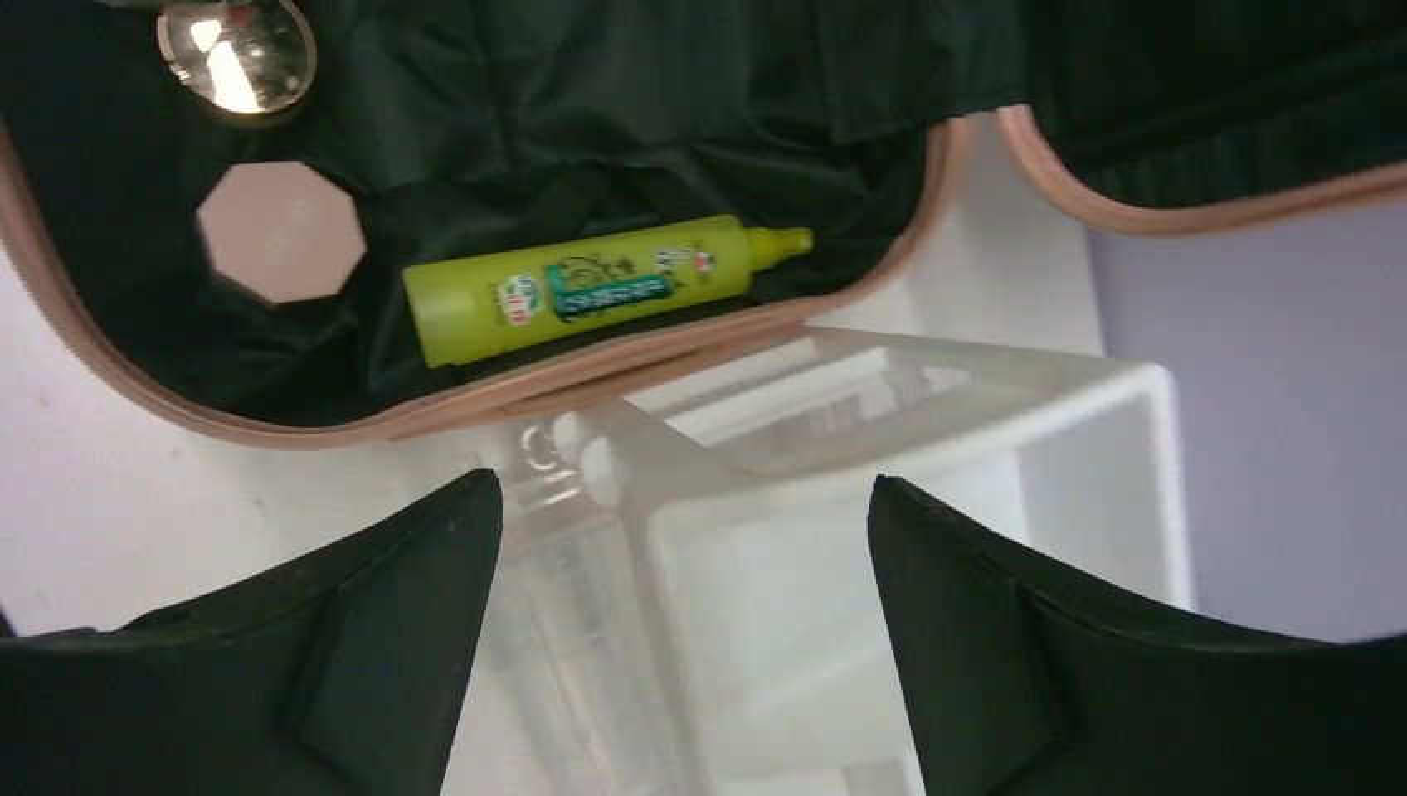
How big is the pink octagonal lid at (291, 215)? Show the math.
Real span ≈ 6.3 cm
Edge pixels: (243, 288), (319, 175)
Apparent span = √((319 - 243)² + (288 - 175)²) = 136 px
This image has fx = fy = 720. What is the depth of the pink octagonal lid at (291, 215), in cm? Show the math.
Distance = focal length · real span / apparent span = 720 · 6.3 / 136 = 33.4 cm
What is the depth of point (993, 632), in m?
0.09
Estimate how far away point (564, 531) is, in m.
0.43
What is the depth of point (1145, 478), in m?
0.23
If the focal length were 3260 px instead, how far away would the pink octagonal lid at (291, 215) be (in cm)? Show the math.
Distance = focal length · real span / apparent span = 3260 · 6.3 / 136 = 151.0 cm
